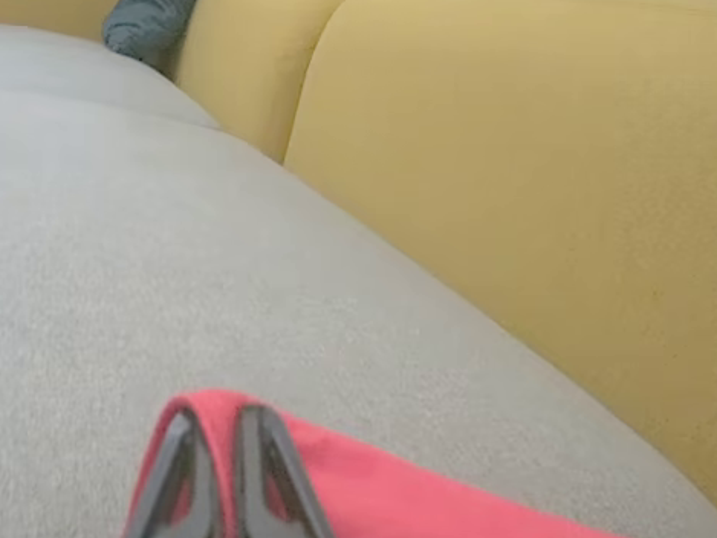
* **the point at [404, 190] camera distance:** 101 cm.
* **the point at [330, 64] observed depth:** 127 cm.
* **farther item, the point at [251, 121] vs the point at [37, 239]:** The point at [251, 121].
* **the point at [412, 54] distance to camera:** 107 cm.
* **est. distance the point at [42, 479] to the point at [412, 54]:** 88 cm.
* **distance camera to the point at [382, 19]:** 116 cm.
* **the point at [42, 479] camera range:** 30 cm.
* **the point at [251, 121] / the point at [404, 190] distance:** 59 cm.
